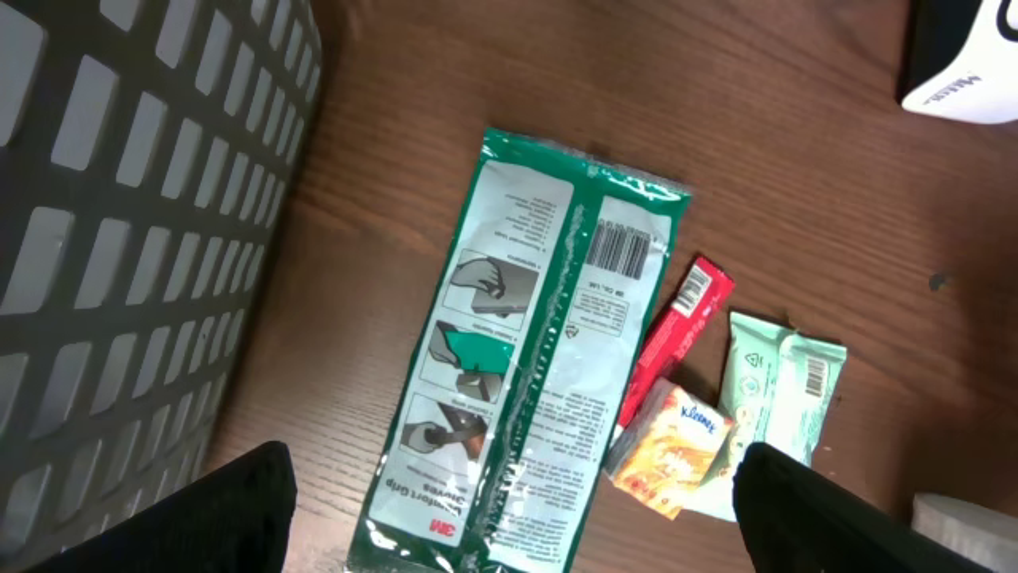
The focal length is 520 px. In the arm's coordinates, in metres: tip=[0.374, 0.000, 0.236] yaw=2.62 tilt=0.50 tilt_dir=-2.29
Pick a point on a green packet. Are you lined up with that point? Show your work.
Green packet: at (563, 239)
Going straight down, the gripper lands at: (472, 353)
Offset right in the picture ≈ 0.057 m
Offset up in the picture ≈ 0.072 m
Picture right, in the arm's axes = (cos(yaw), sin(yaw)) = (cos(2.62), sin(2.62)) = (-0.867, 0.498)
Picture up, in the arm's axes = (-sin(yaw), cos(yaw)) = (-0.498, -0.867)
Move = offset right × picture right + offset up × picture up = 0.057 × (-0.867, 0.498) + 0.072 × (-0.498, -0.867) = (-0.085, -0.034) m
Target = tip + move = (0.374, 0.000) + (-0.085, -0.034) = (0.289, -0.034) m
Distance to move = √((-0.085)² + (-0.034)²) = 0.092 m
Lined up (within 0.02 m)? 0.092 ≥ 0.02, so no
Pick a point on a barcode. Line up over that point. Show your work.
Barcode: at (621, 245)
Going straight down, the gripper lands at: (472, 353)
Offset right in the picture ≈ 0.093 m
Offset up in the picture ≈ 0.069 m
Picture right, in the arm's axes = (cos(yaw), sin(yaw)) = (cos(2.62), sin(2.62)) = (-0.867, 0.498)
Picture up, in the arm's axes = (-sin(yaw), cos(yaw)) = (-0.498, -0.867)
Move = offset right × picture right + offset up × picture up = 0.093 × (-0.867, 0.498) + 0.069 × (-0.498, -0.867) = (-0.115, -0.014) m
Target = tip + move = (0.374, 0.000) + (-0.115, -0.014) = (0.259, -0.014) m
Distance to move = √((-0.115)² + (-0.014)²) = 0.116 m
Lined up already (within 0.02 m)? 0.116 ≥ 0.02, so no
